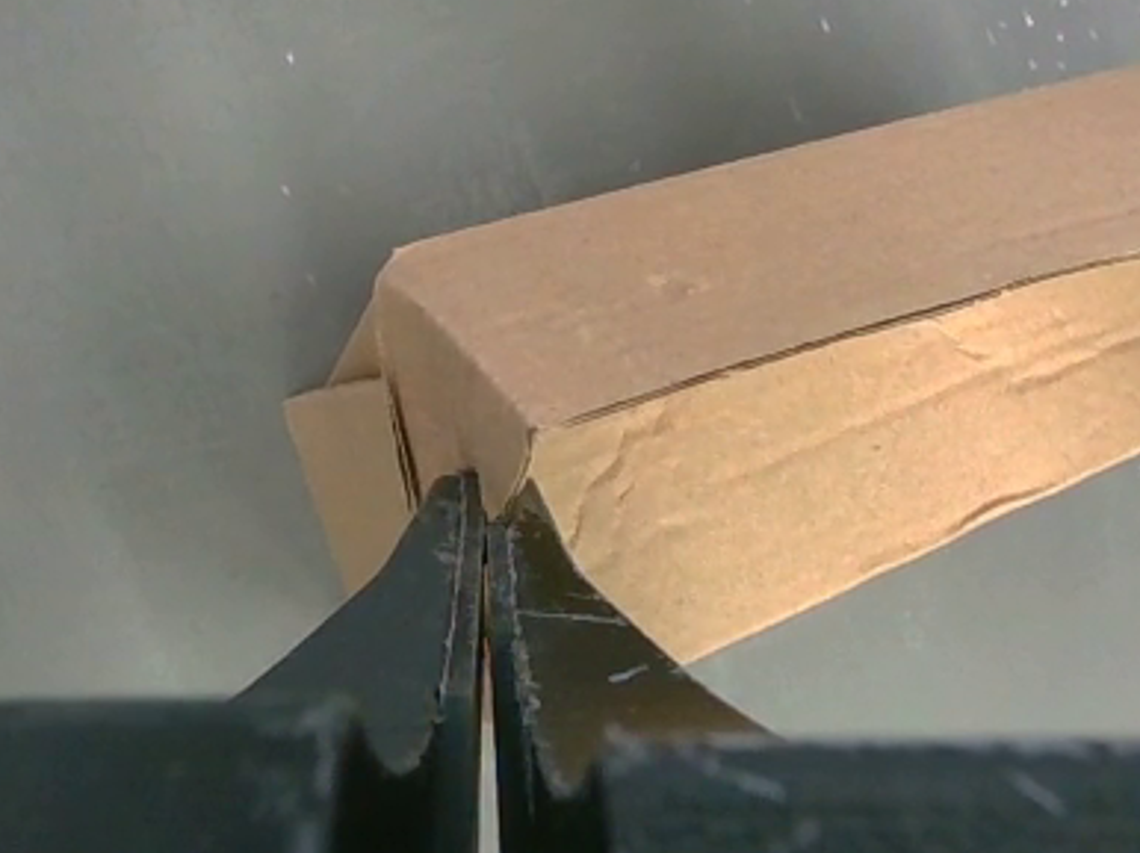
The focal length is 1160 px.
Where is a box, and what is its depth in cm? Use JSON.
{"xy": [1111, 252], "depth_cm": 15.6}
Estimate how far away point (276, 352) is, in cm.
23.7
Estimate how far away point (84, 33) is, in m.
0.228
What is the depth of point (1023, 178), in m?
0.169
